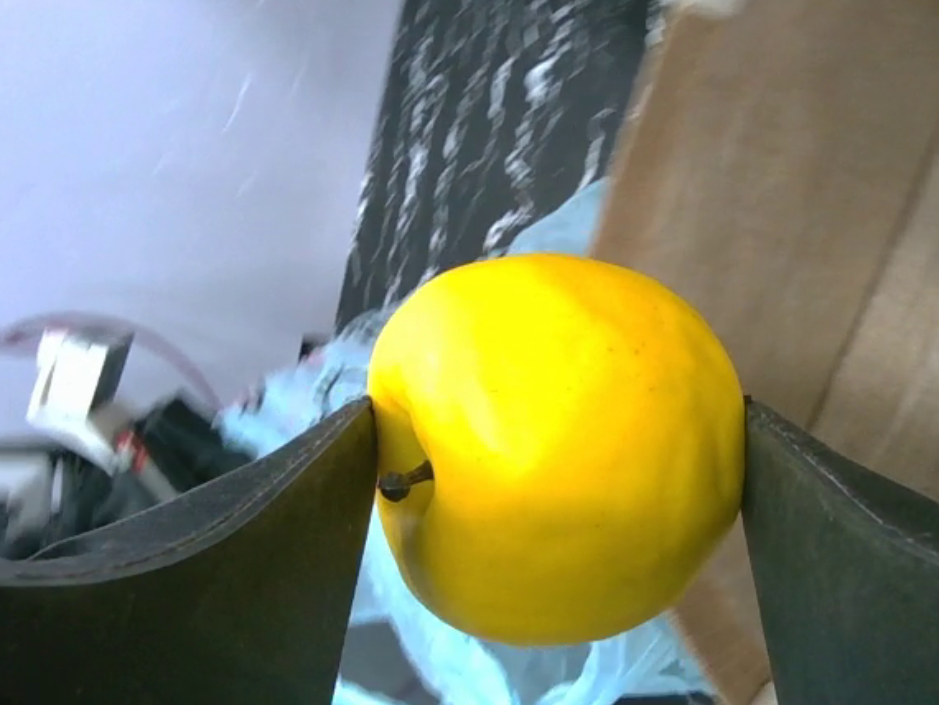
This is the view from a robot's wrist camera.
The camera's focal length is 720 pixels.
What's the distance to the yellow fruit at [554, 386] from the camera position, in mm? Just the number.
116
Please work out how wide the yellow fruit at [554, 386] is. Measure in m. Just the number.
0.068
